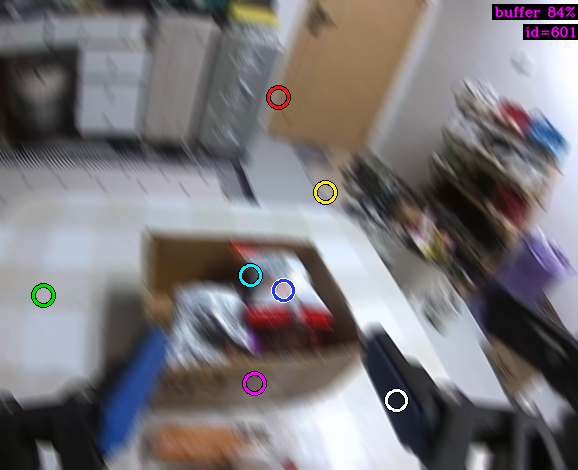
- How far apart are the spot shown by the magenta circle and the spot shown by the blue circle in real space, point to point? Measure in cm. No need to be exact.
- My estimate is 9 cm.
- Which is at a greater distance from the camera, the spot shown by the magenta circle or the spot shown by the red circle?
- The more distant is the spot shown by the red circle.
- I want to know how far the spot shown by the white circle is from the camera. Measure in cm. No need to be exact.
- Somewhere near 9 cm.
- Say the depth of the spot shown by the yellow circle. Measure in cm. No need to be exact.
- The depth is 183 cm.
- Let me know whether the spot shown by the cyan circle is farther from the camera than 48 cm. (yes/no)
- no
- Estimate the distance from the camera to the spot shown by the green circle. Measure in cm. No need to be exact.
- The camera is 29 cm from the spot shown by the green circle.
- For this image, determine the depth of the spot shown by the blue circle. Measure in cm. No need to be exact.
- 29 cm, roughly.
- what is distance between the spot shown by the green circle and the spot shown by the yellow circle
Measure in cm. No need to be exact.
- Best guess: 167 cm.
